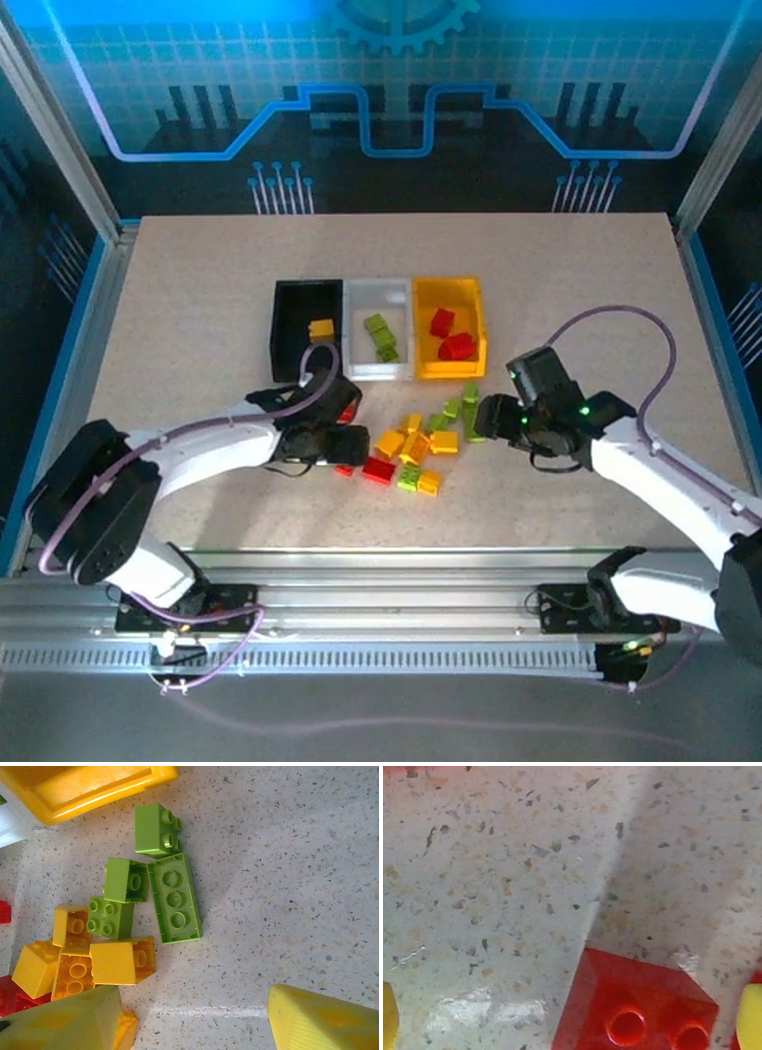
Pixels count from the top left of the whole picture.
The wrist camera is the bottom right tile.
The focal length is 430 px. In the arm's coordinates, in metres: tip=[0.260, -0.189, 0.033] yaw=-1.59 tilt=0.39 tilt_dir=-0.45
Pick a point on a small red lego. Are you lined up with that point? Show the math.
Small red lego: pixel (634, 1041)
Spot straight below the gripper: (551, 965)
Error right in the image ≈ 0.016 m
Error up in the image ≈ -0.009 m
Image right, in the arm's axes = (cos(yaw), sin(yaw)) = (cos(-1.59), sin(-1.59)) = (-0.019, -1.000)
Image up, in the arm's axes = (-sin(yaw), cos(yaw)) = (1.000, -0.019)
Move = error right * image right + error up * image up = 0.016 * (-0.019, -1.000) + (-0.009) * (1.000, -0.019) = (-0.009, -0.016) m
Goal = tip + move = (0.260, -0.189) + (-0.009, -0.016) = (0.251, -0.205) m
Length of the move = sqrt((-0.009)^2 + (-0.016)^2) = 0.018 m
Lined up (within 0.02 m)? 0.018 < 0.02, so yes
